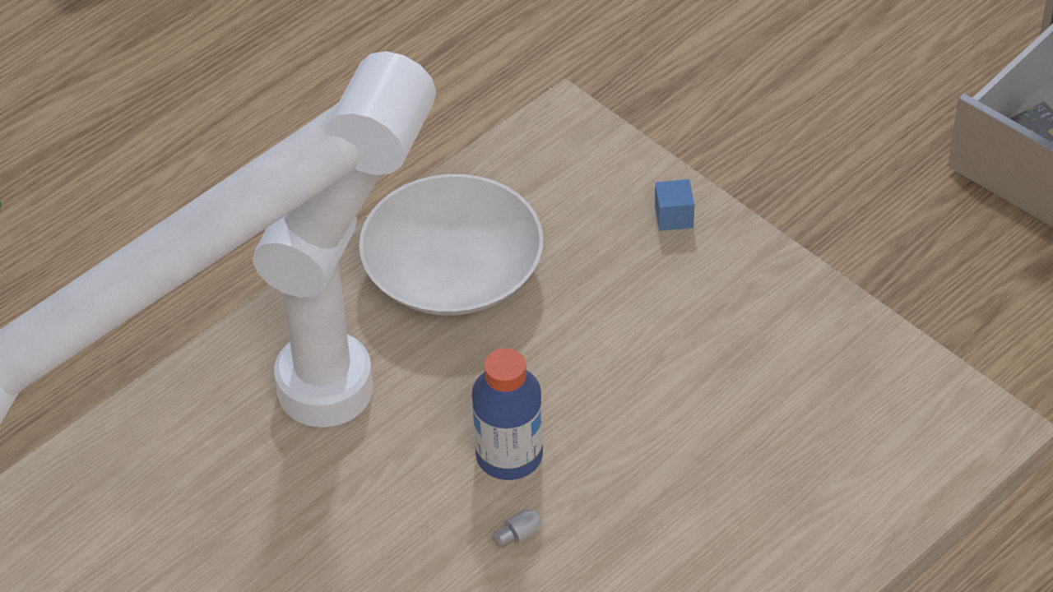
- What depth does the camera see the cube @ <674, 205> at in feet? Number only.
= 6.6
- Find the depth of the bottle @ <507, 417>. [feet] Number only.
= 6.0
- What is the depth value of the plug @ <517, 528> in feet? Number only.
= 6.0
